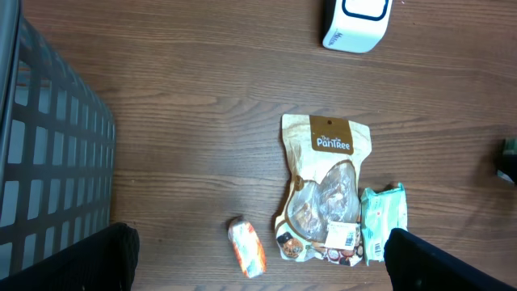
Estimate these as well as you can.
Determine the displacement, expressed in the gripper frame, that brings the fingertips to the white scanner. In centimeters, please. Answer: right: 15 centimetres, up: 7 centimetres and forward: 37 centimetres
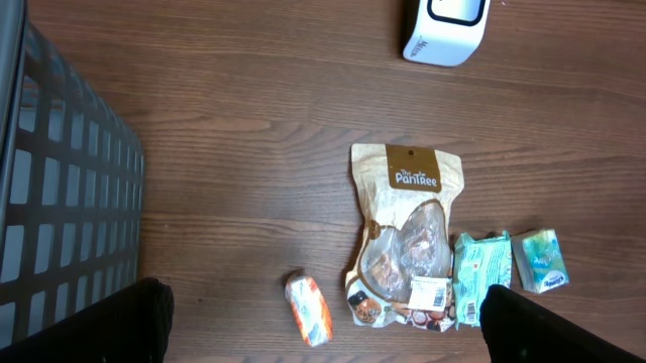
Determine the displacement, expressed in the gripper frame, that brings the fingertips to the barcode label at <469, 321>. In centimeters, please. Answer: right: 18 centimetres, down: 27 centimetres and forward: 22 centimetres
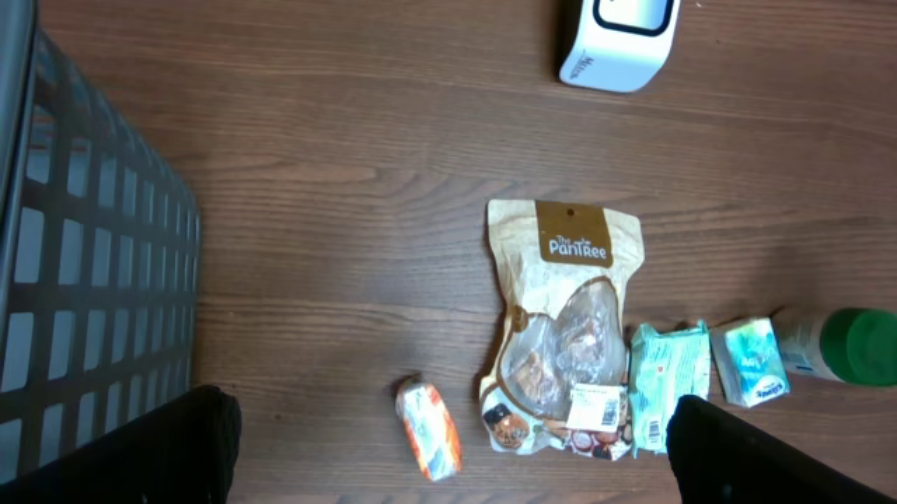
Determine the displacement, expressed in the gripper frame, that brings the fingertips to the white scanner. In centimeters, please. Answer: right: 15 centimetres, up: 7 centimetres and forward: 37 centimetres
